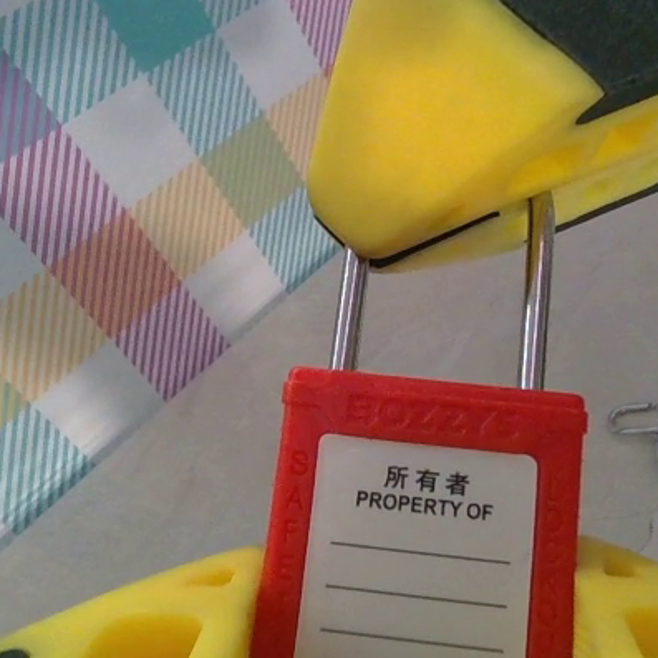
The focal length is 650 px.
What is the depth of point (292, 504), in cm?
7.7
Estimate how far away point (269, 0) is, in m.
0.661
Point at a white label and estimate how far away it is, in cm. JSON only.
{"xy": [420, 544], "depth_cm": 7.5}
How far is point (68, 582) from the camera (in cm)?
49.6
